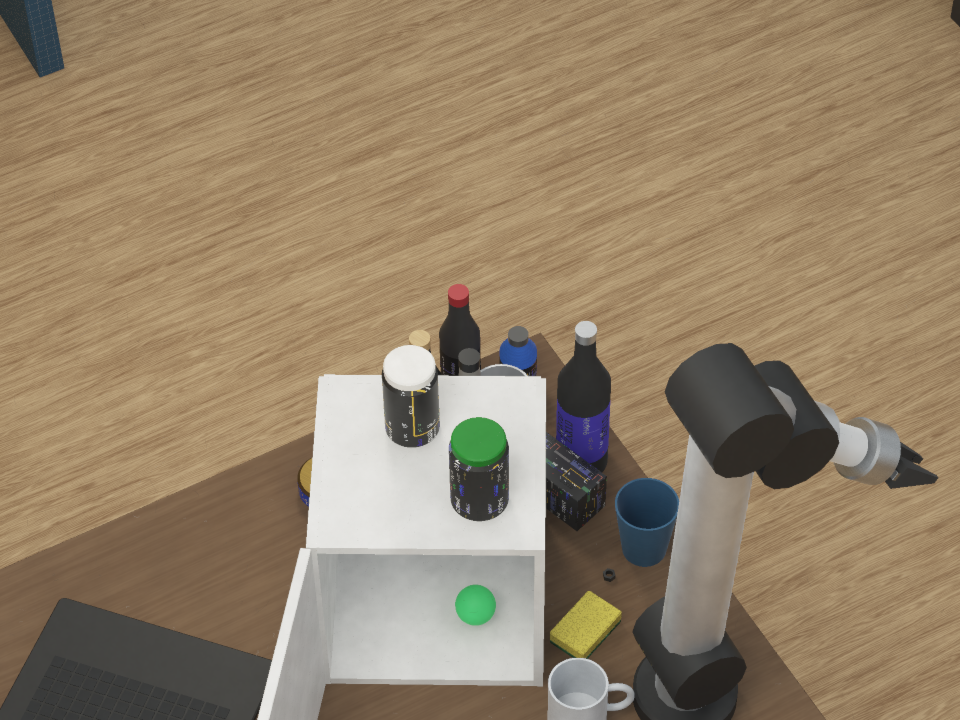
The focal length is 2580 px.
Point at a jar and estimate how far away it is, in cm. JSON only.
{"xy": [410, 396], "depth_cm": 329.5}
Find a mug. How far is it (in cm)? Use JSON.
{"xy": [582, 691], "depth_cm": 352.5}
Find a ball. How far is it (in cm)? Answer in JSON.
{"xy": [475, 605], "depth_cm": 354.7}
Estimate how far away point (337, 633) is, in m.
3.582
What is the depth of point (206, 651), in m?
3.568
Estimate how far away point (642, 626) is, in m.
3.422
